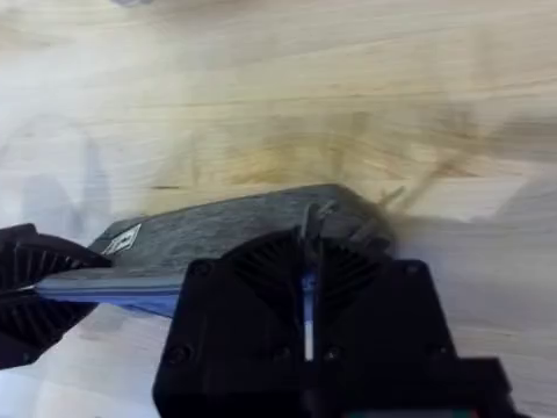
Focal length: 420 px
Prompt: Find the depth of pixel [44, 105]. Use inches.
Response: 16.5

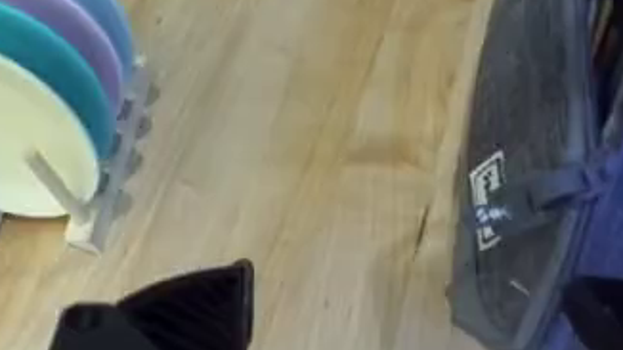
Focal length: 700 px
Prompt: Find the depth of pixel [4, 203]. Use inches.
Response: 14.2

